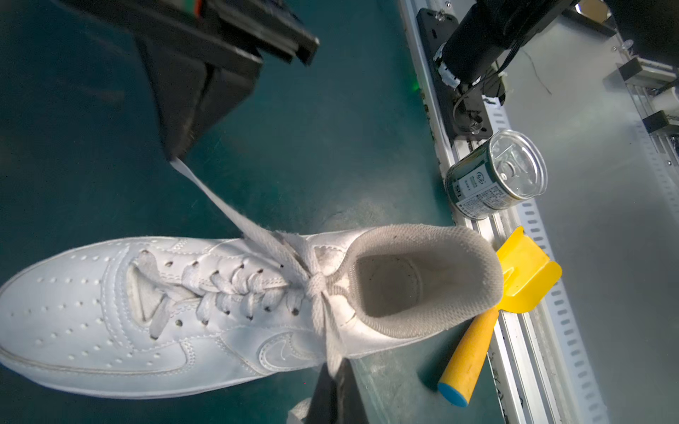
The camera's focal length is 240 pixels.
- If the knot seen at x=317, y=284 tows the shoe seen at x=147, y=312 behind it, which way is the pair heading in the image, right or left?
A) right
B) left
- A) right
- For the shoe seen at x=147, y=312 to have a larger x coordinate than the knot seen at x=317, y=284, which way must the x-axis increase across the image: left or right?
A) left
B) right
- A) left
